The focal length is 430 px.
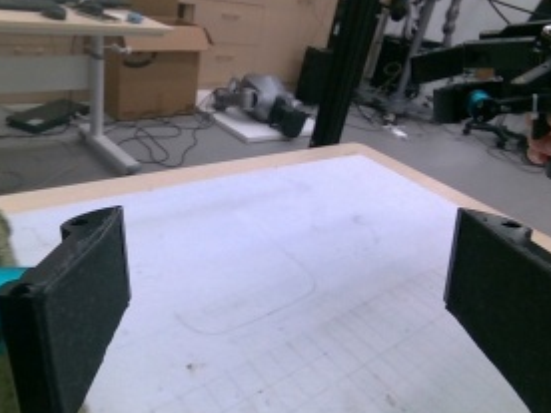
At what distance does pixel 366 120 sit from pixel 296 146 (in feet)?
3.613

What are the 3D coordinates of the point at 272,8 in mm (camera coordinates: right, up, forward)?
(-27, 1422, 3131)

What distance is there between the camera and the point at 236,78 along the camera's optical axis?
3.063 metres

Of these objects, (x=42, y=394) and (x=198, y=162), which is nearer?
(x=42, y=394)

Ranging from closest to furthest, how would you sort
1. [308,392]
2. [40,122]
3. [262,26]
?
[308,392] < [40,122] < [262,26]

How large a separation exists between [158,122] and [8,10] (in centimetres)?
122.7

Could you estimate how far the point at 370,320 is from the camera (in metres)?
0.391

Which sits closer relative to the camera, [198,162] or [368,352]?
[368,352]

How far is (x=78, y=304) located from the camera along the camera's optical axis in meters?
0.073

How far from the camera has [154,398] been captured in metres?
0.277

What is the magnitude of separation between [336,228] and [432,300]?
13.5 centimetres

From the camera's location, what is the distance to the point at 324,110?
1.644 metres

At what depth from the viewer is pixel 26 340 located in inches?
2.47

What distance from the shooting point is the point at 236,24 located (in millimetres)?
3008

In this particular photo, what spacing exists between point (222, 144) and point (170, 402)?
2.228 metres

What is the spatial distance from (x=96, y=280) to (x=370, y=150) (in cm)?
79.7

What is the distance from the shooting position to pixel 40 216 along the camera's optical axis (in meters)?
0.422

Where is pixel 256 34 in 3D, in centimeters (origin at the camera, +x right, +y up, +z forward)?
(-14.3, 124.6, 315.3)

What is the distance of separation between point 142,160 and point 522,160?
8.971 ft

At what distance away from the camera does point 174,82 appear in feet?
8.415

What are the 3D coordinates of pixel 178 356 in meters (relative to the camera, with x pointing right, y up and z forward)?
(-0.071, -0.109, 0.311)

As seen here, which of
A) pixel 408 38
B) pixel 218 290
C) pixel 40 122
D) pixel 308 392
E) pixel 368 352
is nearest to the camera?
pixel 308 392

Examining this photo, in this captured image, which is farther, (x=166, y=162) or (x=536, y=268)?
(x=166, y=162)
